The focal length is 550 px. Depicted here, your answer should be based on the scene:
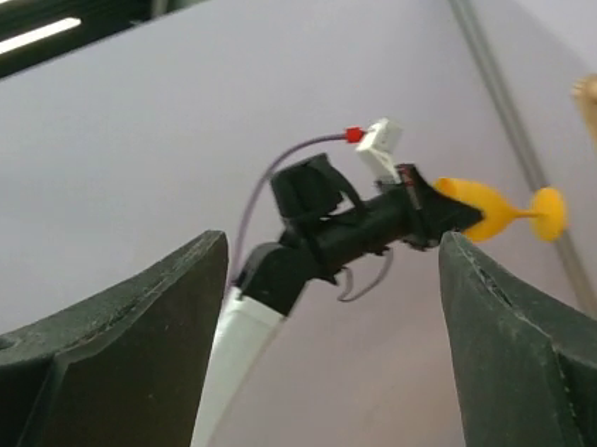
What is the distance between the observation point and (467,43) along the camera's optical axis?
100.2 centimetres

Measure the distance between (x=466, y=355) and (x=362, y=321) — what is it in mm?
877

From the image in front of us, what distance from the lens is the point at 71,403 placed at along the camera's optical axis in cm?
7.5

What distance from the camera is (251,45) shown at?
2.933 feet

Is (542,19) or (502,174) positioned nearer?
(542,19)

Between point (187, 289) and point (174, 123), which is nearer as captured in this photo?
point (187, 289)

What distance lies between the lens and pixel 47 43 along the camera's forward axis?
3.408 metres

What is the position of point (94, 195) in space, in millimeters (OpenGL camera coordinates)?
(-301, 43, -849)

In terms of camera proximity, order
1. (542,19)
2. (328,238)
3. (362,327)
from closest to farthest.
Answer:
(328,238) → (542,19) → (362,327)

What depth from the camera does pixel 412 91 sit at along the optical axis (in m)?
0.978

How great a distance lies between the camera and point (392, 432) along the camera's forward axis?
3.291 ft

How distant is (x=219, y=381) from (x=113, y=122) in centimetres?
45.7

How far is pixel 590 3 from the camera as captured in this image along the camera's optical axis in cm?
75.2

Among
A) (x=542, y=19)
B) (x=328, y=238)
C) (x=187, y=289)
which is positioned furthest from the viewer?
(x=542, y=19)

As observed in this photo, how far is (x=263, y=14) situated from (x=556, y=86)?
0.516 m

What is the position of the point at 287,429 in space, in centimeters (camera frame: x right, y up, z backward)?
(-1.5, -33.9, -95.0)

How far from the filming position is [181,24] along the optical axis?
2.831 ft

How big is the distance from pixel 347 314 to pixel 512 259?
0.357 metres

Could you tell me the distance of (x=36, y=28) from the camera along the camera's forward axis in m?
3.378

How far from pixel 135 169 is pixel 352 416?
0.554m

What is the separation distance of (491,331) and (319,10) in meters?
0.911

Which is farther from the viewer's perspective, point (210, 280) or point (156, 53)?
point (156, 53)

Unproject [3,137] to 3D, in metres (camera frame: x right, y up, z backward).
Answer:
(-0.416, 0.123, -0.812)
